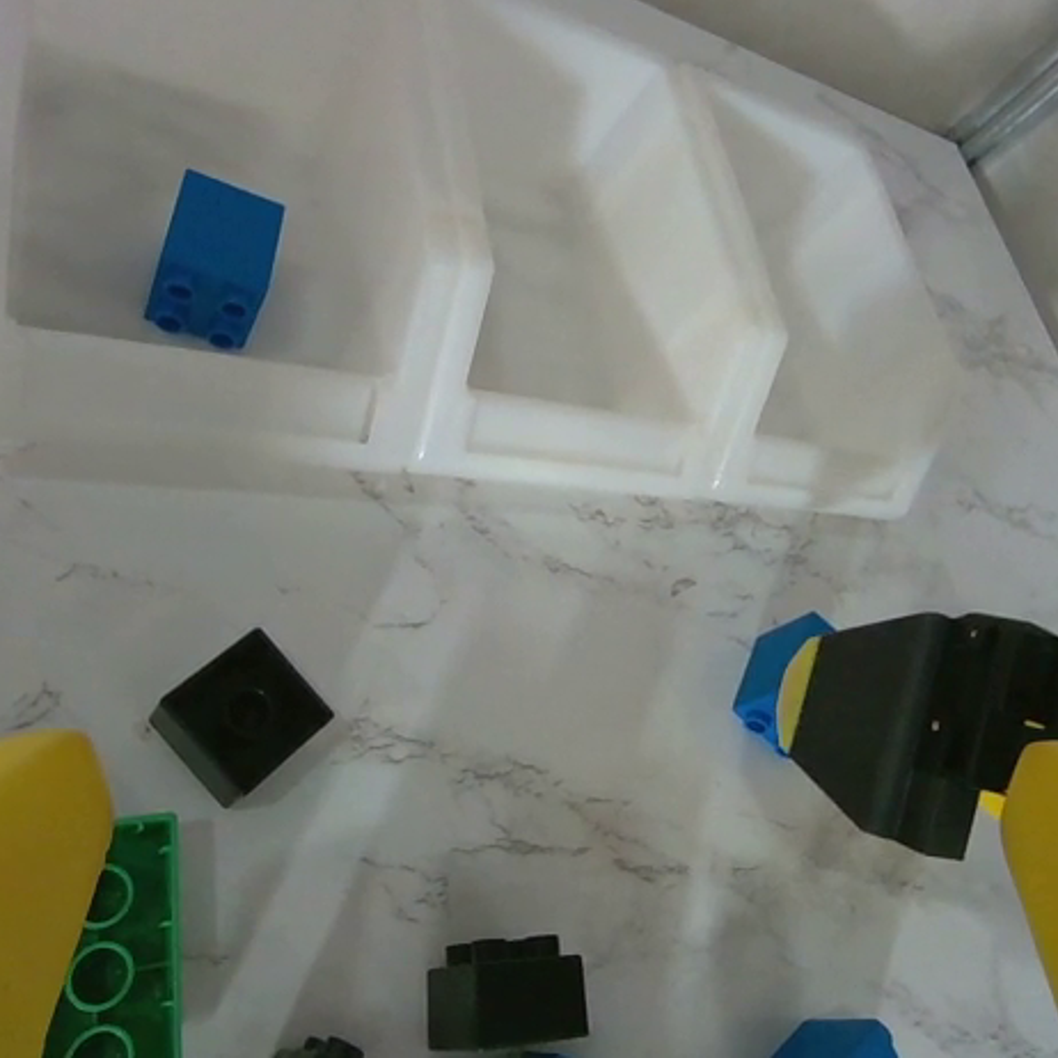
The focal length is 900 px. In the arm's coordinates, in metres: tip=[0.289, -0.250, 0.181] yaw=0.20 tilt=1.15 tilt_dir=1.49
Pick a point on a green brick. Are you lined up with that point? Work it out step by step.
Green brick: pixel (120, 1011)
Where the gripper would land if it went straight down: (197, 929)
Offset right in the picture ≈ -0.017 m
Offset up in the picture ≈ -0.019 m
Picture right, in the arm's axes = (cos(yaw), sin(yaw)) = (cos(0.20), sin(0.20)) = (0.980, 0.199)
Picture up, in the arm's axes = (-sin(yaw), cos(yaw)) = (-0.199, 0.980)
Move = offset right × picture right + offset up × picture up = -0.017 × (0.980, 0.199) + (-0.019) × (-0.199, 0.980) = (-0.013, -0.022) m
Goal = tip + move = (0.289, -0.250) + (-0.013, -0.022) = (0.276, -0.272) m
Length of the move = √((-0.013)² + (-0.022)²) = 0.026 m
Lined up (within 0.02 m)? 0.026 ≥ 0.02, so no
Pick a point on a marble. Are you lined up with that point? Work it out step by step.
Marble: pixel (537, 766)
Where the gripper would land if it went straight down: (197, 929)
Offset right in the picture ≈ 0.095 m
Offset up in the picture ≈ 0.055 m
Picture right, in the arm's axes = (cos(yaw), sin(yaw)) = (cos(0.20), sin(0.20)) = (0.980, 0.199)
Picture up, in the arm's axes = (-sin(yaw), cos(yaw)) = (-0.199, 0.980)
Move = offset right × picture right + offset up × picture up = 0.095 × (0.980, 0.199) + 0.055 × (-0.199, 0.980) = (0.082, 0.073) m
Goal = tip + move = (0.289, -0.250) + (0.082, 0.073) = (0.371, -0.177) m
Length of the move = √(0.082² + 0.073²) = 0.110 m
Lined up (within 0.02 m)? 0.110 ≥ 0.02, so no
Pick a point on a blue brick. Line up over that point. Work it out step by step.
Blue brick: pixel (216, 266)
Where the gripper would land if it went straight down: (197, 929)
Offset right in the picture ≈ -0.040 m, after correcting for the viewing angle (in raw pixels, the point is right of the landing spot)
Offset up in the picture ≈ 0.174 m
Picture right, in the arm's axes = (cos(yaw), sin(yaw)) = (cos(0.20), sin(0.20)) = (0.980, 0.199)
Picture up, in the arm's axes = (-sin(yaw), cos(yaw)) = (-0.199, 0.980)
Move = offset right × picture right + offset up × picture up = -0.040 × (0.980, 0.199) + 0.174 × (-0.199, 0.980) = (-0.074, 0.163) m
Goal = tip + move = (0.289, -0.250) + (-0.074, 0.163) = (0.215, -0.087) m
Length of the move = √((-0.074)² + 0.163²) = 0.179 m
Already lined up (within 0.02 m)? 0.179 ≥ 0.02, so no
